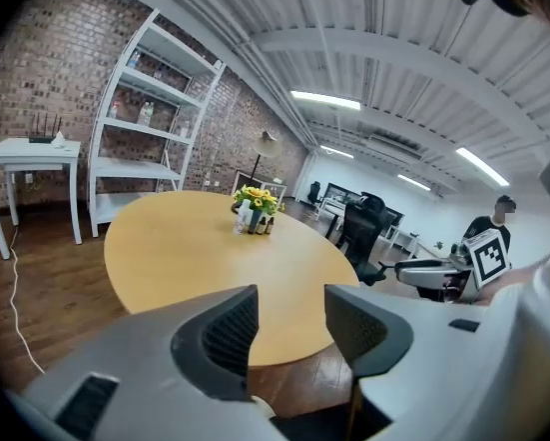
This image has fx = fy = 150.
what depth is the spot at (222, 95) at It's 202.8 centimetres away.
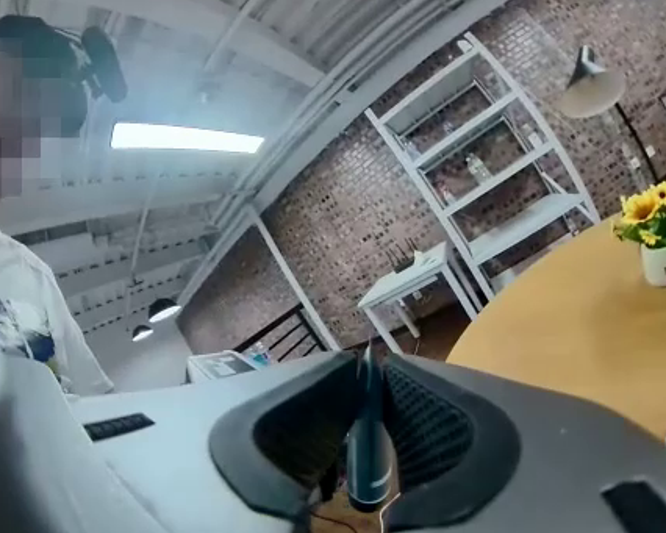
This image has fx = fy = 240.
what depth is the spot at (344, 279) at It's 305.0 centimetres away.
